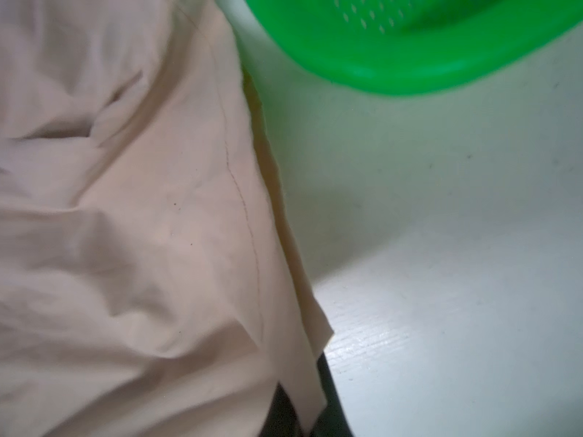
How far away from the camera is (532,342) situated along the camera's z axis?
136 millimetres

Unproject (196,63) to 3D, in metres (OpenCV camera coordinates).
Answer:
(-0.065, -0.101, 0.173)

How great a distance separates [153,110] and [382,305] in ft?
0.660

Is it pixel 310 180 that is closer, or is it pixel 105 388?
pixel 310 180

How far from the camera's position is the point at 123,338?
7.61 inches

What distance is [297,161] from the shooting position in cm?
17.6

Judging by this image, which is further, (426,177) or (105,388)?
(105,388)

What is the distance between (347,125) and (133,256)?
18.1 cm

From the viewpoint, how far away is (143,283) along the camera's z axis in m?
0.190

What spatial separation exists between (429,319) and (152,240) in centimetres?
19.9

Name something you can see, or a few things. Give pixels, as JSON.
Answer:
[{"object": "leg hem", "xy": [298, 302]}, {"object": "green mesh basket", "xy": [411, 56]}]

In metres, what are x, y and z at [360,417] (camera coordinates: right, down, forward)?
(0.048, 0.129, 0.169)

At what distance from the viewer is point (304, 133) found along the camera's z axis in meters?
0.174

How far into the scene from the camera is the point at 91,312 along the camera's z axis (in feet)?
0.650

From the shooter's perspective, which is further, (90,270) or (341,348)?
(90,270)

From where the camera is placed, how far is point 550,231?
132 mm

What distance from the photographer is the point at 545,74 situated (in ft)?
0.426

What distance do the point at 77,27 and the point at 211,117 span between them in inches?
4.57
